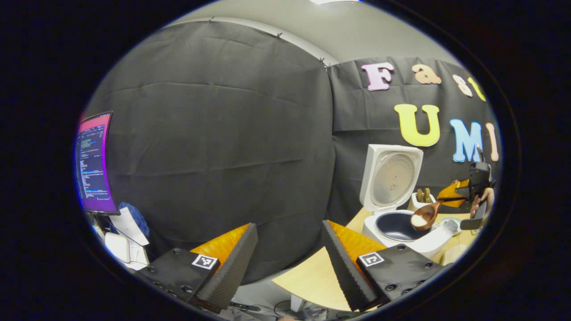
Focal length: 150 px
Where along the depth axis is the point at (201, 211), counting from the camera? ~0.503 m
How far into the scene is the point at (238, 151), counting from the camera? ~0.618 m
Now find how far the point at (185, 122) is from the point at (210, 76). ~0.278 m
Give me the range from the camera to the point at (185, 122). ~0.444 m
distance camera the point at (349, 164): ~1.021 m
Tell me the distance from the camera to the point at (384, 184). ~0.402 m
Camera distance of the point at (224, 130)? ~0.565 m
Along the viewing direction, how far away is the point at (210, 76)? ~0.474 m
